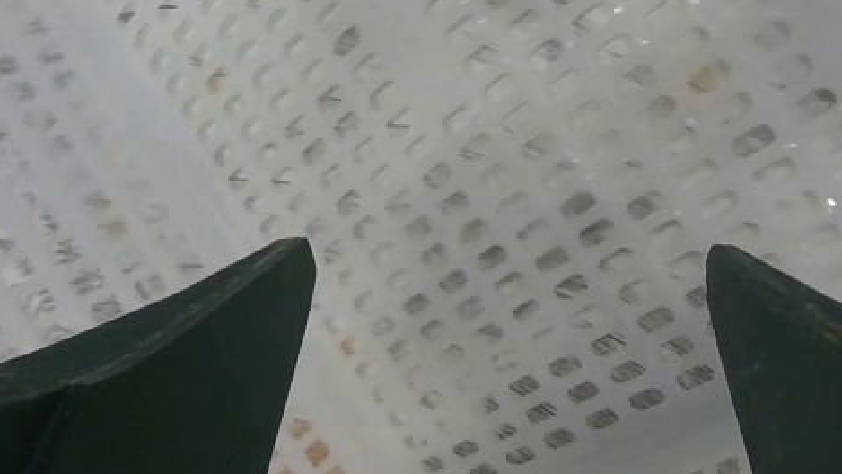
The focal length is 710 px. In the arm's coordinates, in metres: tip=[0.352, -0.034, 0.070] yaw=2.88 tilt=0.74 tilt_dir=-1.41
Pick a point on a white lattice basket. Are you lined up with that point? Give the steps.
White lattice basket: at (492, 60)
Going straight down, the gripper lands at: (576, 201)
Offset right in the picture: about -0.025 m
Offset up in the picture: about 0.039 m
Picture right, in the arm's axes = (cos(yaw), sin(yaw)) = (cos(2.88), sin(2.88)) = (-0.966, 0.259)
Picture up, in the arm's axes = (-sin(yaw), cos(yaw)) = (-0.259, -0.966)
Move = offset right * picture right + offset up * picture up = -0.025 * (-0.966, 0.259) + 0.039 * (-0.259, -0.966) = (0.014, -0.044) m
New position = tip + move = (0.352, -0.034) + (0.014, -0.044) = (0.366, -0.078) m
Length of the move = sqrt(0.014^2 + (-0.044)^2) = 0.046 m
Lined up (within 0.02 m)? 0.046 >= 0.02, so no
